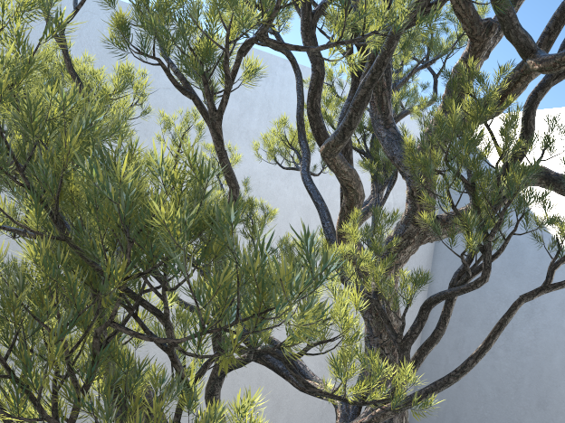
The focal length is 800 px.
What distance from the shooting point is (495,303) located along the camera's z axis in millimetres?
5947

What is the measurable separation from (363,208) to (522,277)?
3474 mm

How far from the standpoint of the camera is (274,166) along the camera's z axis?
18.4 feet

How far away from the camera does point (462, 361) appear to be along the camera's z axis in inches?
240

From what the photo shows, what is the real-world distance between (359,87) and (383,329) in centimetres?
90

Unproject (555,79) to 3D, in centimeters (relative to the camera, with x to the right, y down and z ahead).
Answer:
(67, -32, 198)

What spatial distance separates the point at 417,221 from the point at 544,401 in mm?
3770

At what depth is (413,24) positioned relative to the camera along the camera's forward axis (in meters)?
1.61

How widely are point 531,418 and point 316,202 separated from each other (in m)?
3.67

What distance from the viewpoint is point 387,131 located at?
2252 mm

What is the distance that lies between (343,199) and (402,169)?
0.23 metres

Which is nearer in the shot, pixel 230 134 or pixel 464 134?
pixel 464 134

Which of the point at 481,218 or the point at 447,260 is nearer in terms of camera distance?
the point at 481,218

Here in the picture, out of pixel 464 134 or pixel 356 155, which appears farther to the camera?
pixel 356 155

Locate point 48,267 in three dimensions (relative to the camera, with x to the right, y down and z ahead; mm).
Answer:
(-224, 55, 774)

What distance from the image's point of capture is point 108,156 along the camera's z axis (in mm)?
770

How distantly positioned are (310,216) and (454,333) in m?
1.54

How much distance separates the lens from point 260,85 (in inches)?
218

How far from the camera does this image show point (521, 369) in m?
5.66

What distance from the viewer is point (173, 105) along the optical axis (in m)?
5.16

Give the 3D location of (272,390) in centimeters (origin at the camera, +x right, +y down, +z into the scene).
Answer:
(-7, 128, 563)

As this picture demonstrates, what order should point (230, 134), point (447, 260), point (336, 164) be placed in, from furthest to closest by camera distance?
1. point (447, 260)
2. point (230, 134)
3. point (336, 164)

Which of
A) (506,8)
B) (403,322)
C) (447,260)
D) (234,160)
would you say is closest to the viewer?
(506,8)
